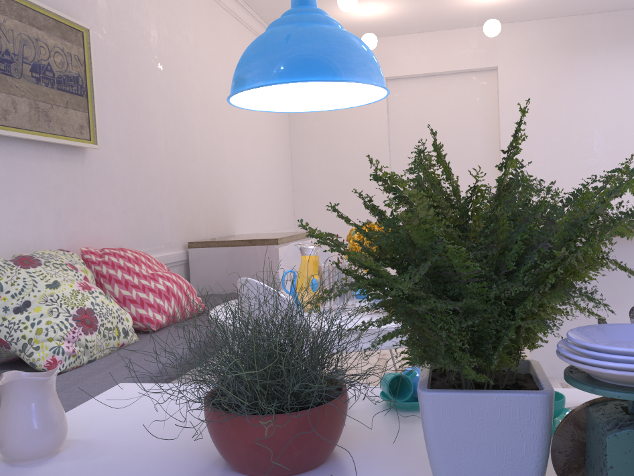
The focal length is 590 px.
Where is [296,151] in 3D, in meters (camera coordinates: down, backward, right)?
(-1.02, -7.02, -0.24)

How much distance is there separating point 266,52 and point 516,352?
1380mm

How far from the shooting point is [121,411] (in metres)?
1.26

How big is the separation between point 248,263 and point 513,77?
401 centimetres

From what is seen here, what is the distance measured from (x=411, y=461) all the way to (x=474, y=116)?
20.4 feet

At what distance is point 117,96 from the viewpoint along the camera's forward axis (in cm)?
343

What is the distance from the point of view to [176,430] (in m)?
1.14

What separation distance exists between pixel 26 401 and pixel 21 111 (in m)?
1.93

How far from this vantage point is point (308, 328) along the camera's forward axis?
37.2 inches

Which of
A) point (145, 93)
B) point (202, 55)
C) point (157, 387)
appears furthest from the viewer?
point (202, 55)

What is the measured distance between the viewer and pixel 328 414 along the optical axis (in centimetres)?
91

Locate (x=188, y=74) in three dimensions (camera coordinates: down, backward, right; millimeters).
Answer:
(-1196, -4372, -940)

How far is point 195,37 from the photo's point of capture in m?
4.52

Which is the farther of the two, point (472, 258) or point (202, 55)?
point (202, 55)

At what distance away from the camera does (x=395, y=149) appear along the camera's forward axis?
6896 millimetres

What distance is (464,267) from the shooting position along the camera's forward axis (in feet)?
2.30

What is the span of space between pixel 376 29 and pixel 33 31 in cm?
441

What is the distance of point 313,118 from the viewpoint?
6.95 metres

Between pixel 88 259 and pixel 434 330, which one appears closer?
pixel 434 330

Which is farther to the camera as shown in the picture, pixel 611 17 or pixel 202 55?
pixel 611 17

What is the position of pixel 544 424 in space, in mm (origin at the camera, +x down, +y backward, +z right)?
(222, -705, 272)

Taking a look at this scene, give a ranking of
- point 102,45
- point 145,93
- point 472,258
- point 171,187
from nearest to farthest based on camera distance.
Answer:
point 472,258 → point 102,45 → point 145,93 → point 171,187

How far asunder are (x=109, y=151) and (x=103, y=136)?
0.30ft
